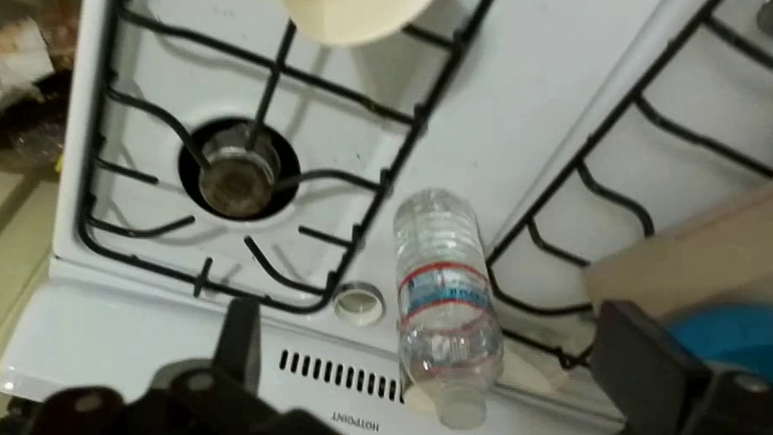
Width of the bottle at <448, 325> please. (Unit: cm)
5.7 cm
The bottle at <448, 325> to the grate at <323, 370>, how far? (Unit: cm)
23.0 cm
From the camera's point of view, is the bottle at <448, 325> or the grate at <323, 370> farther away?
the grate
